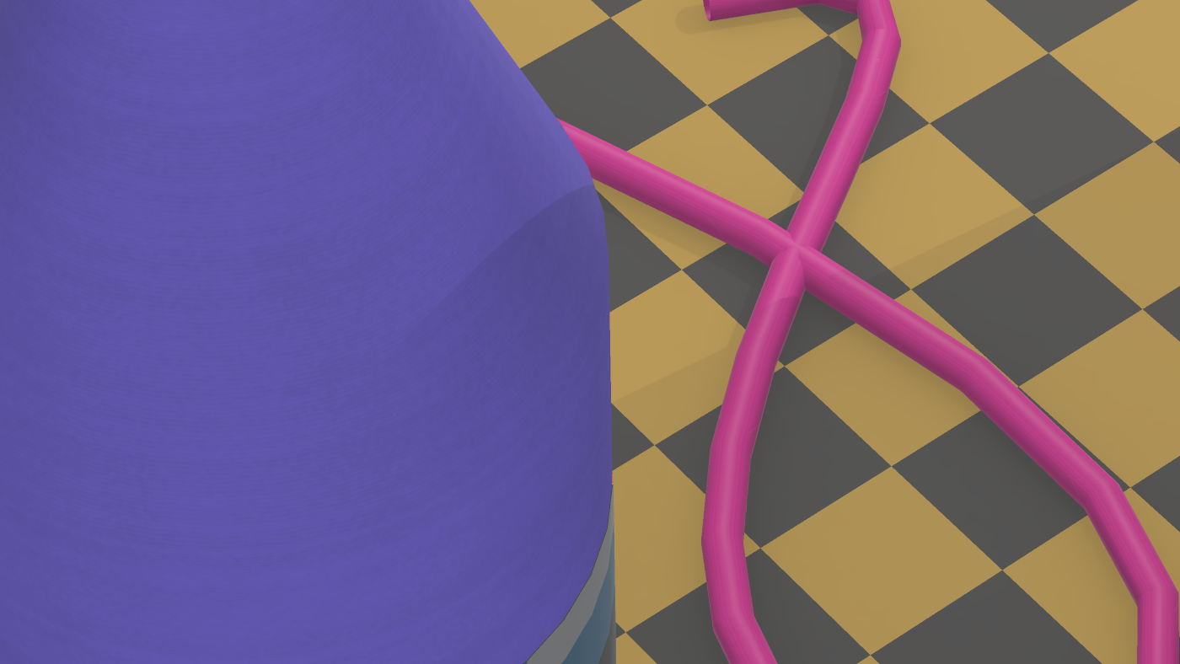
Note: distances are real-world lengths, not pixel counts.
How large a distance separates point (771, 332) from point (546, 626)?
0.225 metres

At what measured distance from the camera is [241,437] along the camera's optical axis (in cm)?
45.8

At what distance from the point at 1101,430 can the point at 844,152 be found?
0.064 metres

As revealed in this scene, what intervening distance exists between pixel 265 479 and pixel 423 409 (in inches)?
0.67

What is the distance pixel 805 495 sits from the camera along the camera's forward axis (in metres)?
0.706

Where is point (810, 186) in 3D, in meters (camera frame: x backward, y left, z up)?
(-0.740, -0.034, 0.023)

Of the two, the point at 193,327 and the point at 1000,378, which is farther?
the point at 1000,378

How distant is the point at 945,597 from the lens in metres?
0.693

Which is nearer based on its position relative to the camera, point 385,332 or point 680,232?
point 385,332

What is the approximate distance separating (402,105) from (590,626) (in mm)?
82

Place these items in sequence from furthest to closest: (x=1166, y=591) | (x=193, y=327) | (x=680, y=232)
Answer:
(x=680, y=232) → (x=1166, y=591) → (x=193, y=327)

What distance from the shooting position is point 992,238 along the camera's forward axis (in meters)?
0.739

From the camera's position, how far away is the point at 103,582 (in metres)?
0.470

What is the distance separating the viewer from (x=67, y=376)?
0.458 meters

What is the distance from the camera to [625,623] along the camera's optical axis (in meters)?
0.691

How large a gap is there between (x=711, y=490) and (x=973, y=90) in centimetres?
9.7

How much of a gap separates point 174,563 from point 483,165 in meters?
0.050

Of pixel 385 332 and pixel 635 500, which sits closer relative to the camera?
pixel 385 332

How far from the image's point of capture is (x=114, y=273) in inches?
17.79

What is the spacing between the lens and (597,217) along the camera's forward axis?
48.8 cm

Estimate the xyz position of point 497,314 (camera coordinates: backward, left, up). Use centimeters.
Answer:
(-46.7, 0.9, 0.2)

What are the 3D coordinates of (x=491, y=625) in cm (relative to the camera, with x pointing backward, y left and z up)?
(-48.9, 1.0, -3.0)

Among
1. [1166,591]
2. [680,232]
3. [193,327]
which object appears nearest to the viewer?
[193,327]
